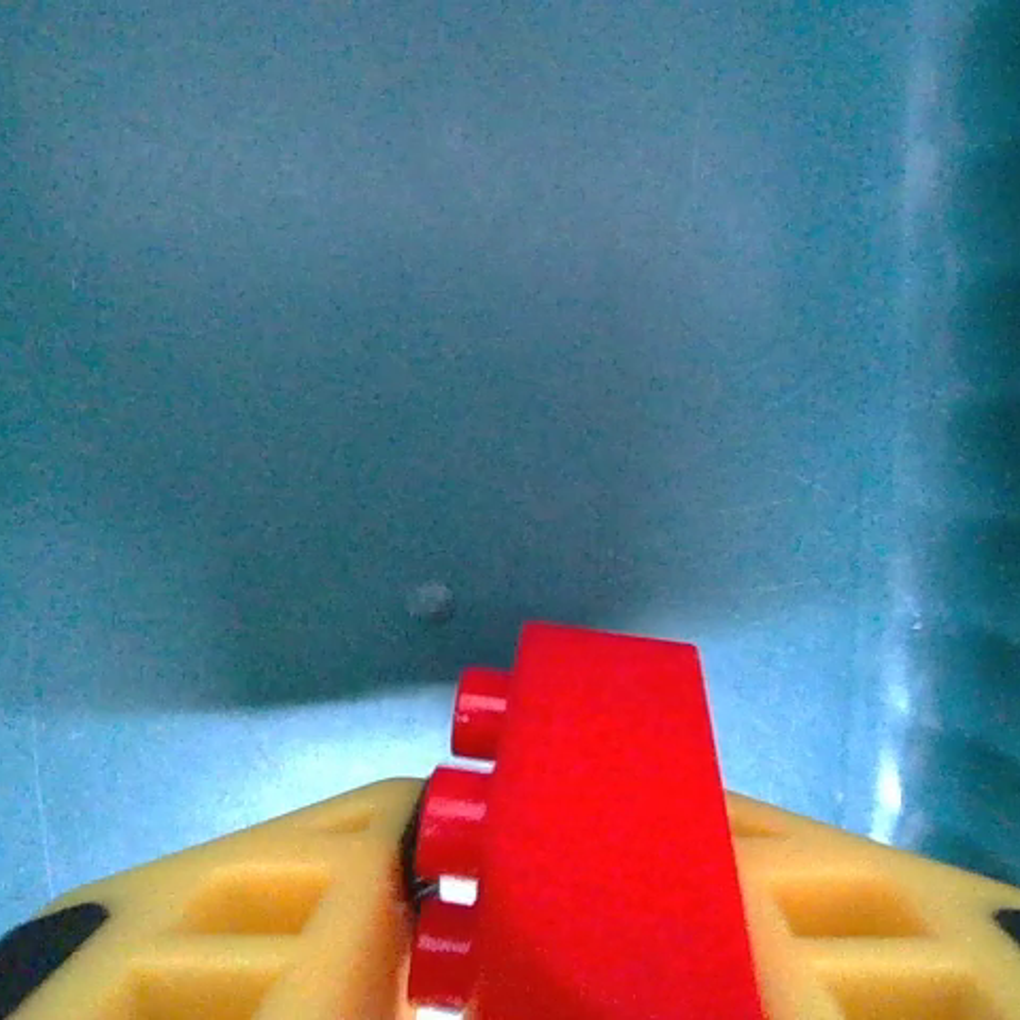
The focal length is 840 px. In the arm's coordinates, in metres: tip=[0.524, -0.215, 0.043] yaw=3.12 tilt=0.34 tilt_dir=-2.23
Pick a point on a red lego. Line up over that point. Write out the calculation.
Red lego: at (600, 808)
Where the gripper would land: (520, 747)
Error right in the image: about -0.001 m
Error up in the image: about 0.016 m (measured parallel to the ground, though from here the point appears below the landing spot)
Image right, in the arm's axes = (cos(yaw), sin(yaw)) = (cos(3.12), sin(3.12)) = (-1.000, 0.022)
Image up, in the arm's axes = (-sin(yaw), cos(yaw)) = (-0.022, -1.000)
Move = error right * image right + error up * image up = -0.001 * (-1.000, 0.022) + 0.016 * (-0.022, -1.000) = (0.001, -0.016) m
Goal = tip + move = (0.524, -0.215) + (0.001, -0.016) = (0.525, -0.231) m
Length of the move = sqrt(0.001^2 + (-0.016)^2) = 0.016 m
Lined up before moving (within 0.02 m)? 0.016 < 0.02, so yes
